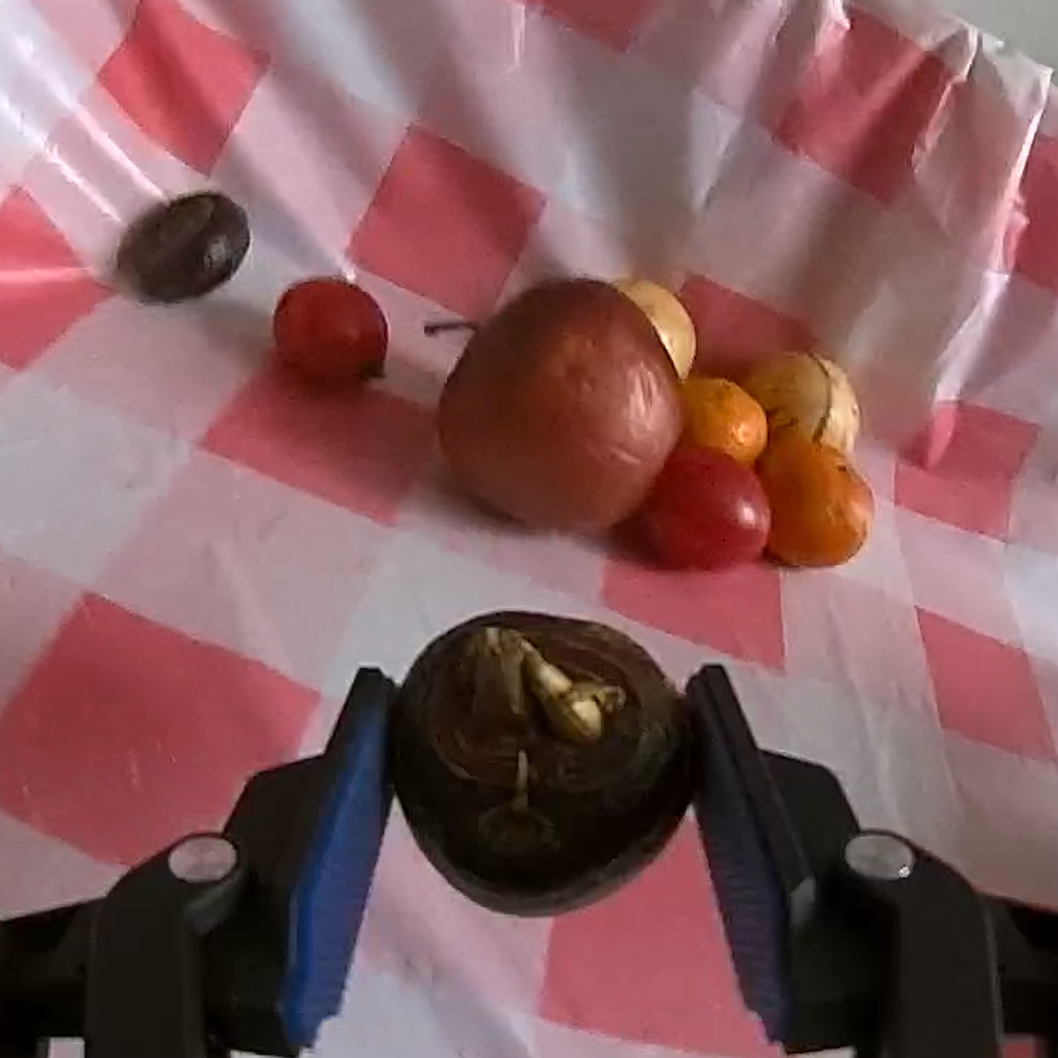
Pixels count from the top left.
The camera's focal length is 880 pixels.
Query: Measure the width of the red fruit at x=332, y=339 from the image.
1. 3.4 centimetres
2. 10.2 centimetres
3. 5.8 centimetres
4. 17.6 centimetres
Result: 1
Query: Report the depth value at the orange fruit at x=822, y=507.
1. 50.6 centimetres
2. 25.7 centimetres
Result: 2
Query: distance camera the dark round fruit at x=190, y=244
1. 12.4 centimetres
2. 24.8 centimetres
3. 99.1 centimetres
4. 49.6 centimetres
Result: 2
